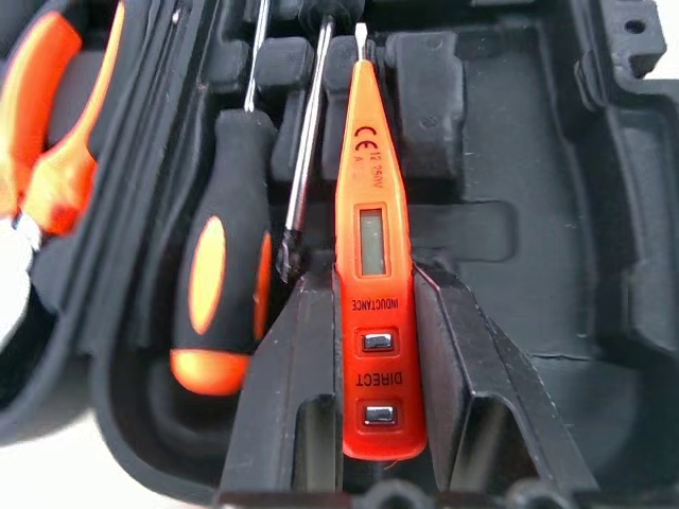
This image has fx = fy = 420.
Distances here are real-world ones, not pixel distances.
distance from the spot at pixel column 310, row 175 to the spot at pixel column 96, row 397: 8.0 centimeters
the spot at pixel column 96, row 397 z distance from camera: 10.0 centimeters
straight-line distance the spot at pixel column 181, row 209 to the spot at pixel column 62, row 217: 4.0 centimeters
camera distance the spot at pixel column 310, row 175 minus the spot at pixel column 110, row 399: 2.2 centimeters
farther item, the spot at pixel column 666, row 172 vs the spot at pixel column 62, row 217: The spot at pixel column 62, row 217
